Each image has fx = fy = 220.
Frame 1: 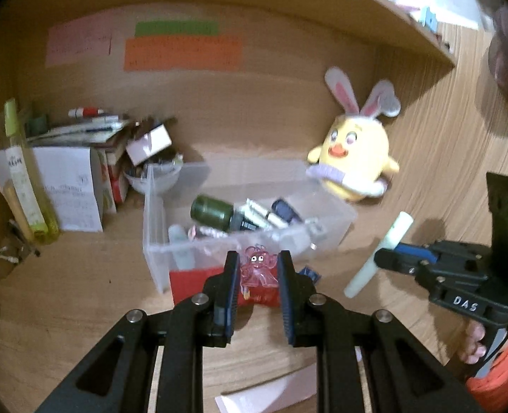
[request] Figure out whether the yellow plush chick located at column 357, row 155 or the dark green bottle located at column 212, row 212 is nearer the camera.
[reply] The dark green bottle.
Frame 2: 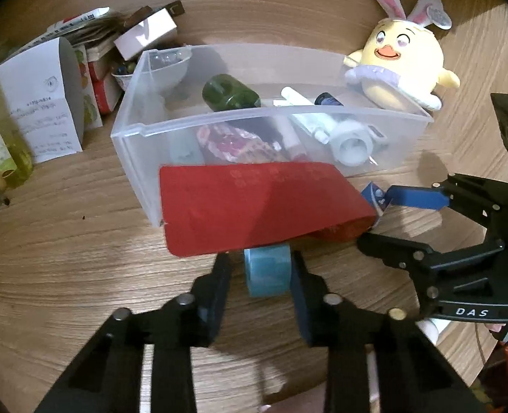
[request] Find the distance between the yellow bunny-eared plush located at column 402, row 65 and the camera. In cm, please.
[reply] 21.3 cm.
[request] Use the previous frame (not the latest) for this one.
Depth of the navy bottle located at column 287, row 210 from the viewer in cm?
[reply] 33.1 cm.
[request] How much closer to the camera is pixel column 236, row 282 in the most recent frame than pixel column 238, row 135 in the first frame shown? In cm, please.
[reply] 29.4 cm.
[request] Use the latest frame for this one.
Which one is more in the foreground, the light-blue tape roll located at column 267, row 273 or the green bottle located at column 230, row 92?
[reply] The light-blue tape roll.
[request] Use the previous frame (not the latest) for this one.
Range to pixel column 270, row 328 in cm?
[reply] 20.5 cm.
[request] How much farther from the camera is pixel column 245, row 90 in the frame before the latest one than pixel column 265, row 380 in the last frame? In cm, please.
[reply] 27.7 cm.
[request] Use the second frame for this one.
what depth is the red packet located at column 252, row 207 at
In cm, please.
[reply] 10.7 cm.
